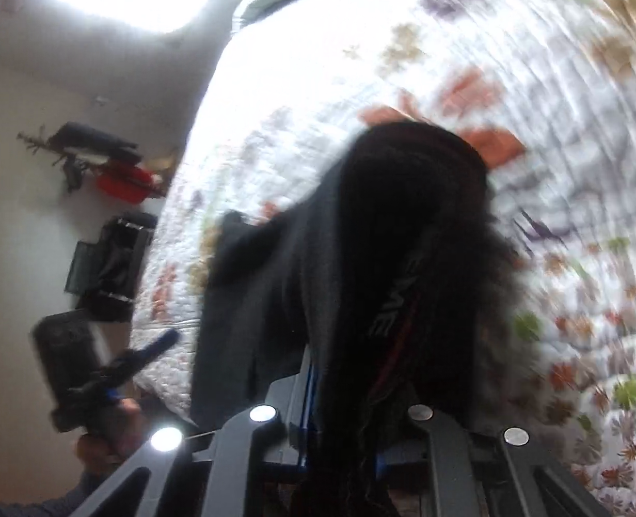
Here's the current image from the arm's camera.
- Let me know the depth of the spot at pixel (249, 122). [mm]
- around 566 millimetres
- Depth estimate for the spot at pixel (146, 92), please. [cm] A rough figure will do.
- around 226 centimetres
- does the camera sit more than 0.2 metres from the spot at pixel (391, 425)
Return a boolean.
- false
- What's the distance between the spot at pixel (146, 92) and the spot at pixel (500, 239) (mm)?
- around 3073 millimetres
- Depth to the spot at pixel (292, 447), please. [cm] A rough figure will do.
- around 7 centimetres
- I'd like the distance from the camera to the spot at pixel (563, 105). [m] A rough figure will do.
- around 0.12 metres
